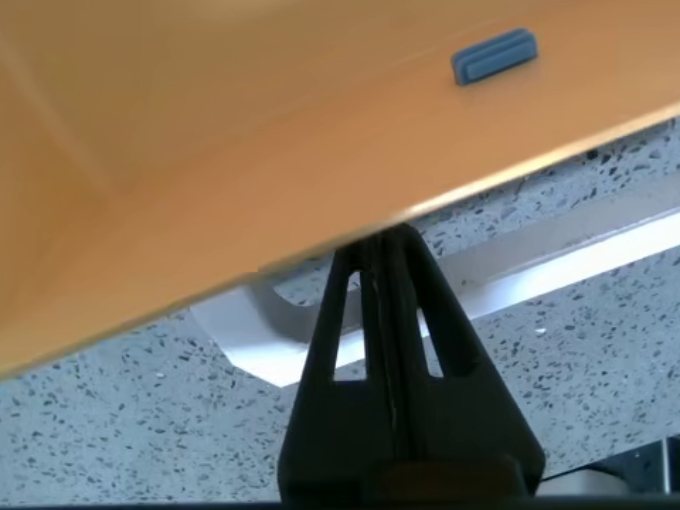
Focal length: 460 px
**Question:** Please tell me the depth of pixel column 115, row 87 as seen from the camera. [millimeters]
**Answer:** 112 millimeters.

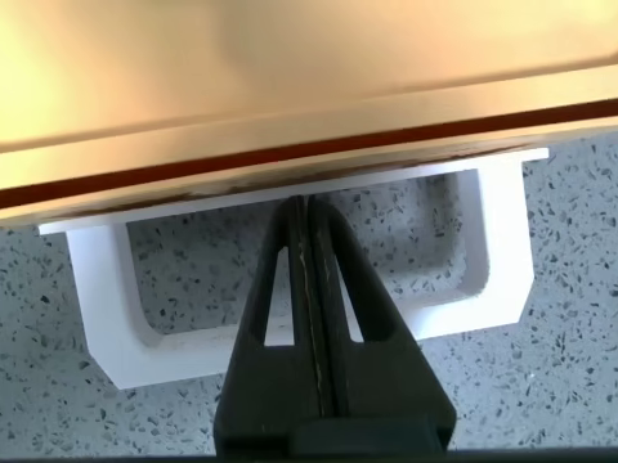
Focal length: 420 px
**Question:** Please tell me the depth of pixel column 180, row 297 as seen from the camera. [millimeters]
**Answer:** 169 millimeters.

